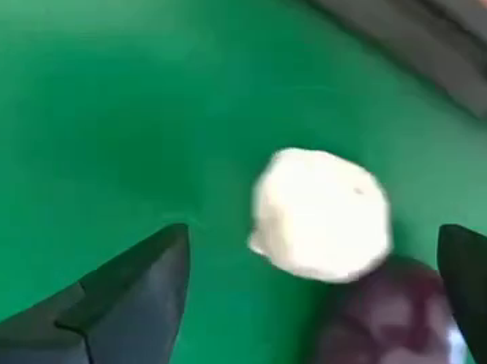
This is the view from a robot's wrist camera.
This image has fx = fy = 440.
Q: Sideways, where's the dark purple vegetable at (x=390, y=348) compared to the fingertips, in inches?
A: Right: 0.9 inches
